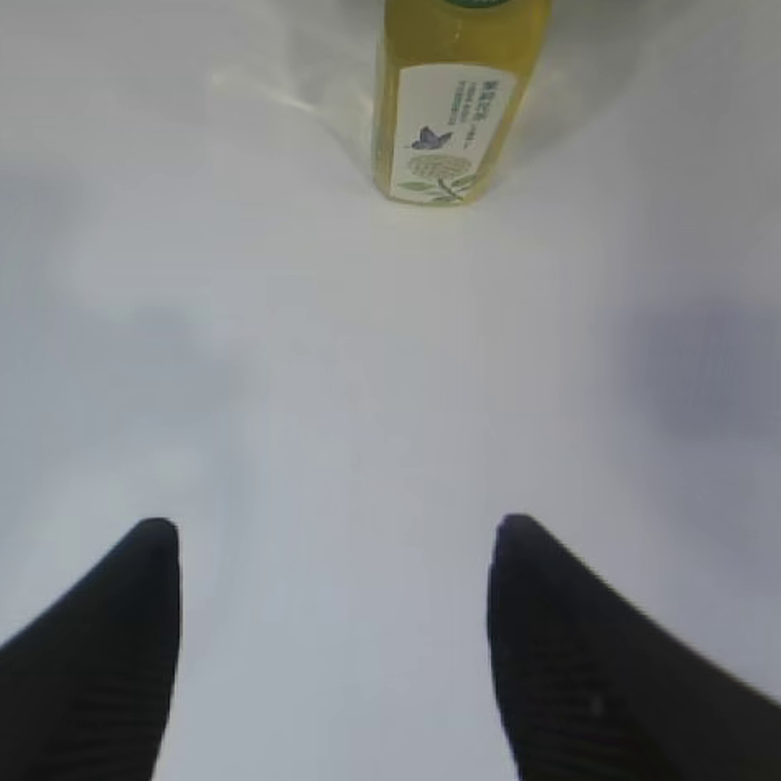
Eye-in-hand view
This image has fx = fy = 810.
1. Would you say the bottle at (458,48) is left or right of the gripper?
Right.
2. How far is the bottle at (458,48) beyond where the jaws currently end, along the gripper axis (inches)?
8 inches.
